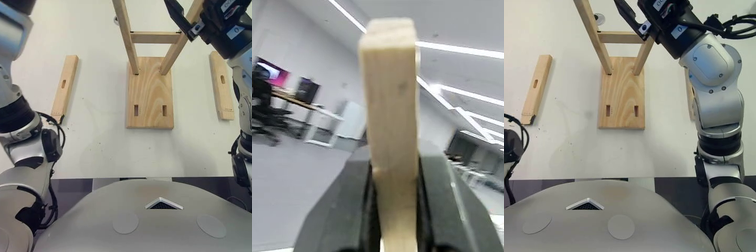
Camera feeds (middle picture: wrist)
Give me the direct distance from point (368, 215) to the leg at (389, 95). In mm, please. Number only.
33
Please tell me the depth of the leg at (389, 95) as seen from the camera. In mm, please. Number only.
62
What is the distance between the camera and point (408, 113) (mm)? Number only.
63
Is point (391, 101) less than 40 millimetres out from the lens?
no
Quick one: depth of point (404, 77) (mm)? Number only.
61
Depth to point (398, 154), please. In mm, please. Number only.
67
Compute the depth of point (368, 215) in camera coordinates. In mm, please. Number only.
61
